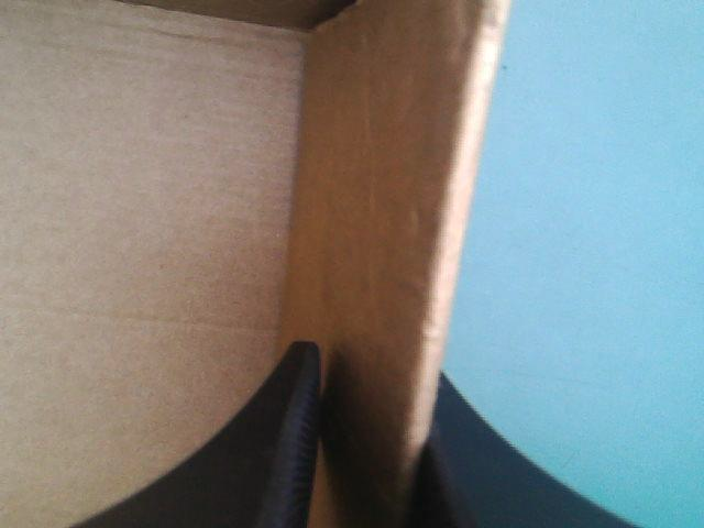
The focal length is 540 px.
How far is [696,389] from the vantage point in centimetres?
20.6

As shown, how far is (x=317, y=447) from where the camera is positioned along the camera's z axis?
0.381 ft

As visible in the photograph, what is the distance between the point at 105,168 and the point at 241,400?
8.7cm

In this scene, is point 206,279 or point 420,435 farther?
point 206,279

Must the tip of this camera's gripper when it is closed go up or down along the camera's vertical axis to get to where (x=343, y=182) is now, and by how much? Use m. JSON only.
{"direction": "up", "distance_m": 0.044}

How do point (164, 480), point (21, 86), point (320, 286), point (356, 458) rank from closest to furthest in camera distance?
point (164, 480)
point (356, 458)
point (320, 286)
point (21, 86)

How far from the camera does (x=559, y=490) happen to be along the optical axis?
68 mm

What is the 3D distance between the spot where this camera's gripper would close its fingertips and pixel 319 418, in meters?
0.011

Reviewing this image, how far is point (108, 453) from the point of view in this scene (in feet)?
0.589

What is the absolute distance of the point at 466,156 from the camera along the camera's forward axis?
0.070 m

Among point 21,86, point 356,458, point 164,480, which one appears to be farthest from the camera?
point 21,86

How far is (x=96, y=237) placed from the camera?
6.74 inches

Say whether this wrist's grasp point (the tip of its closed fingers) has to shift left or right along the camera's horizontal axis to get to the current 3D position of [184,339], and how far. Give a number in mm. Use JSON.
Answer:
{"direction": "left", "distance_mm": 56}

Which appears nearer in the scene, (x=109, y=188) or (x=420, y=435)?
(x=420, y=435)

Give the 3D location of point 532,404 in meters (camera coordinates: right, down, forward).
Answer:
(0.066, 0.060, 0.198)

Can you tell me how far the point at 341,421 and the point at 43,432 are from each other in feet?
0.396

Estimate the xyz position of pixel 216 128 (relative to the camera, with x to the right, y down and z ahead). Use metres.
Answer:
(-0.042, -0.035, 0.171)

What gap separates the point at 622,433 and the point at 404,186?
17.1cm

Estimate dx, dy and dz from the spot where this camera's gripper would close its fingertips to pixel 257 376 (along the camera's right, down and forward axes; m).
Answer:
(-0.032, 0.014, 0.060)

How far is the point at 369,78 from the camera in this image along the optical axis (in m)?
0.104

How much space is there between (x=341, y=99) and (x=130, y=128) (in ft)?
0.262

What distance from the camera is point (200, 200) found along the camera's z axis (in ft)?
0.569

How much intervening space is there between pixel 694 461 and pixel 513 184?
0.130 metres

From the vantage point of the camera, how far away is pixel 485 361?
19.4 centimetres

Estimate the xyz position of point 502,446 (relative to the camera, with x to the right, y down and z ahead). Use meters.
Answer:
(0.022, 0.030, 0.080)

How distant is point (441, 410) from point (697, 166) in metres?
0.162

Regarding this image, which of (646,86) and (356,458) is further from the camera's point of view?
(646,86)
